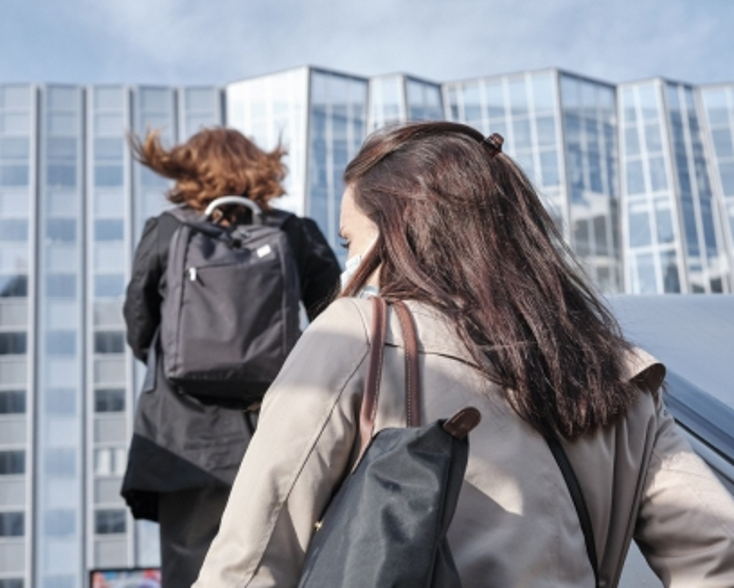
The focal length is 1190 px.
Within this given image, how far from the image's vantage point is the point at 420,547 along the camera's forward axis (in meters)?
1.13

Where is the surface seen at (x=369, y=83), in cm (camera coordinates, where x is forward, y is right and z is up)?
(3934, 10, 694)

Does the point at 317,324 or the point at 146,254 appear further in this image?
the point at 146,254

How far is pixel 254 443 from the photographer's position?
1.35m

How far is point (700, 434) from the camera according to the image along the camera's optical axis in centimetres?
193

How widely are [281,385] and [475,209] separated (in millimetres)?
361

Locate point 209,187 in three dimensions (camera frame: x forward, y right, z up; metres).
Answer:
(3.34, -0.44, 0.30)

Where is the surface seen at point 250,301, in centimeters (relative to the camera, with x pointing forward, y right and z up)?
(299, -29, -2)

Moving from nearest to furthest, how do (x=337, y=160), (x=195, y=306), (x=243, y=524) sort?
(x=243, y=524)
(x=195, y=306)
(x=337, y=160)

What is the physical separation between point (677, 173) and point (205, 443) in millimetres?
38119

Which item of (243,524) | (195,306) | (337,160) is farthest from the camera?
(337,160)

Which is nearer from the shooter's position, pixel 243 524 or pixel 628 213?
pixel 243 524

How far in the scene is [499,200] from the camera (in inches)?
61.1

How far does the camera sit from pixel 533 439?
138 centimetres

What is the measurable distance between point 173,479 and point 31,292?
39016 mm

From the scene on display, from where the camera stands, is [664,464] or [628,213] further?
[628,213]

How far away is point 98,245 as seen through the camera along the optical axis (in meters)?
41.0

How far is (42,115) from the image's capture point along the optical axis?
41.8 meters

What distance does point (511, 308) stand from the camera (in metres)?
1.46

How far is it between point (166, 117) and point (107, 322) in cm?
743

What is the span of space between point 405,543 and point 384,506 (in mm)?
47

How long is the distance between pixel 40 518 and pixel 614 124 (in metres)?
23.1

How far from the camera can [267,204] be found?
3396mm
